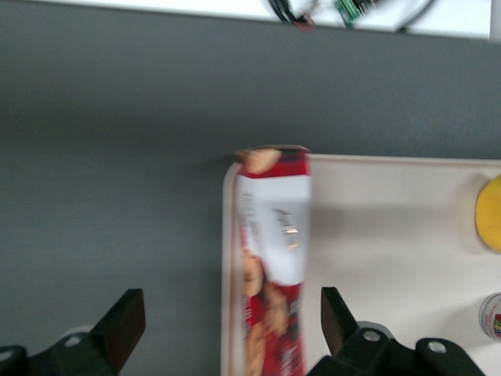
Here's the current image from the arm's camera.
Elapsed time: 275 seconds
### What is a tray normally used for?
Holding or carrying items

### What's the distance between the gripper's fingertips and the tray near [392, 235] in m?
0.220 m

### For the next grasp on the red cookie box near [275, 259], shift left or shift right?
right

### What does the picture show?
A black gripper is over a grey surface, facing a red and white box with cookies pictured on it at the edge of a cream tray that also holds a yellow object and a small round item.

### what's the forward distance to the red cookie box near [275, 259] from the fingertips along the gripper's pointing direction
(in m)
0.041 m

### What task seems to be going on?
Picking or placing a box at a tray

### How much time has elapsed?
275 seconds

